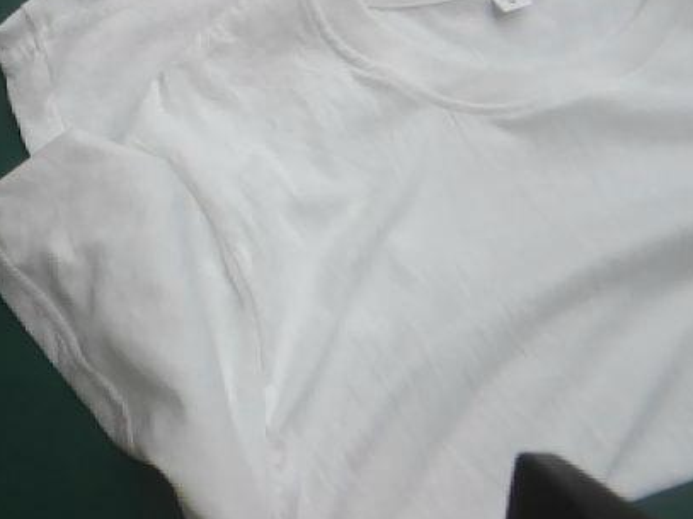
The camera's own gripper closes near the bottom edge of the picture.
[request] Is the white T-shirt near <411, 235> to the gripper's left or to its right?
(A) right (B) left
[reply] (A)
[request] How far must the end effector move forward until its tips are level with the white T-shirt near <411, 235>?
(A) 72.8 cm (B) 24.5 cm (C) 42.2 cm (D) 125.5 cm
[reply] (B)
